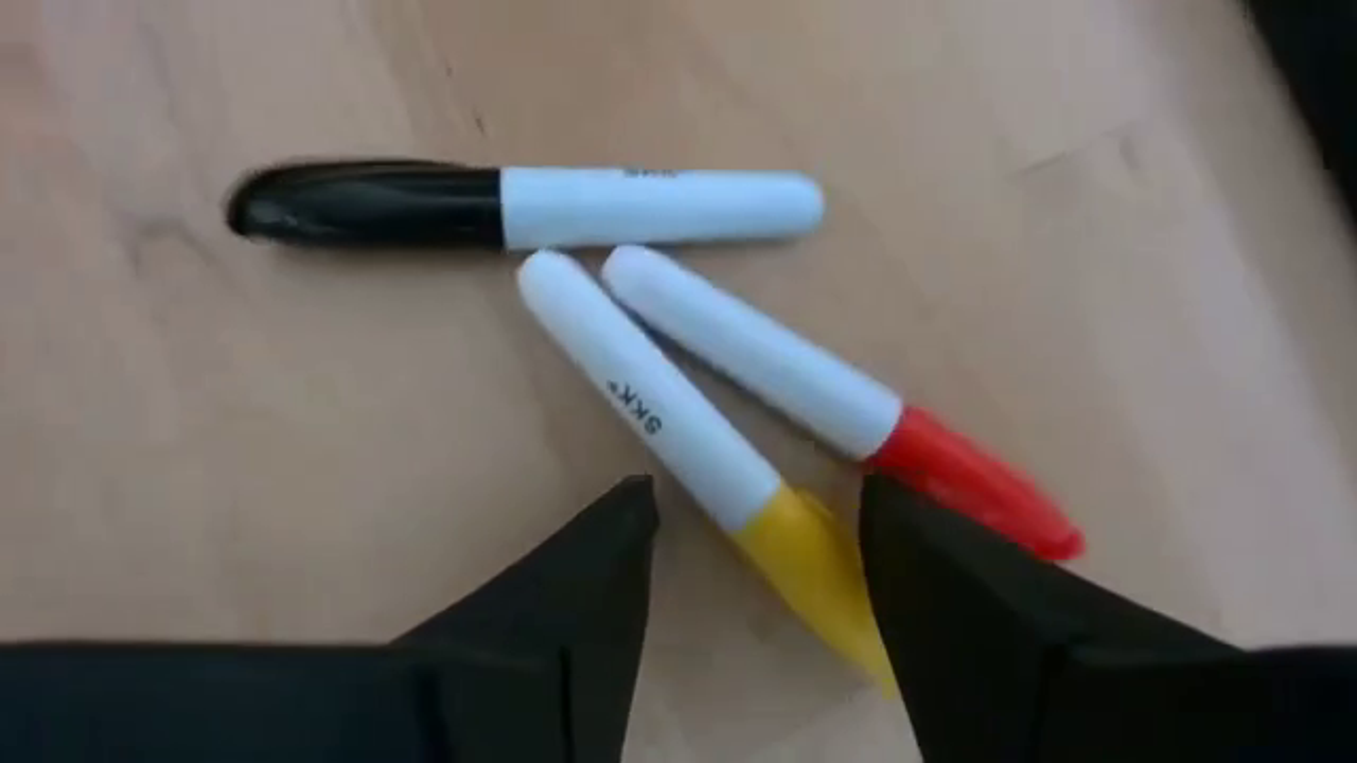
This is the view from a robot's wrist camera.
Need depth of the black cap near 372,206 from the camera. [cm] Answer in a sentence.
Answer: The depth of the black cap near 372,206 is 9.7 cm.
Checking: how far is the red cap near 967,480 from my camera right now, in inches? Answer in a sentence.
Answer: In camera coordinates, the red cap near 967,480 has a depth of 4.2 in.
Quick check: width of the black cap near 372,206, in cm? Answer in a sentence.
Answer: The breadth of the black cap near 372,206 is about 1.3 cm.
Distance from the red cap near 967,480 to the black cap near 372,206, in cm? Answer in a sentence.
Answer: The straight-line distance between the black cap near 372,206 and the red cap near 967,480 is 9.7 cm.
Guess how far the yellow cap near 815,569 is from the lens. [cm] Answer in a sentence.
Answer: The distance from the camera to the yellow cap near 815,569 is 10.2 cm.
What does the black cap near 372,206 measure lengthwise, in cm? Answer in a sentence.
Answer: The real-world length of the black cap near 372,206 comes to approximately 3.9 cm.
